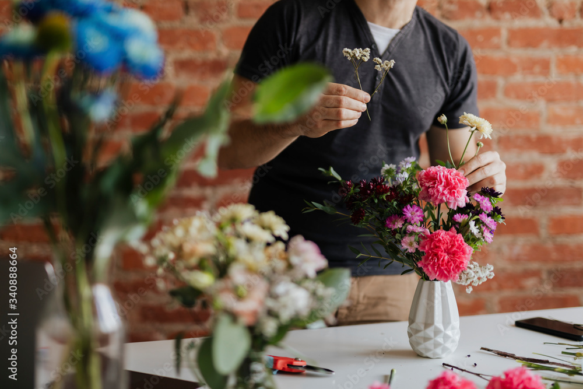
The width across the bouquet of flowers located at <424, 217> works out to 29.2 cm.
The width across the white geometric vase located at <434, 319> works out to 8.0 cm.
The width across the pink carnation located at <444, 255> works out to 8.0 cm.
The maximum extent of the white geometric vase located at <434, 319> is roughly 12.1 cm.
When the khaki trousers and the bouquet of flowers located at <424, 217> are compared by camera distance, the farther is the khaki trousers.
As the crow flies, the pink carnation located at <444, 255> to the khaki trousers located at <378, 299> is 52.3 cm.
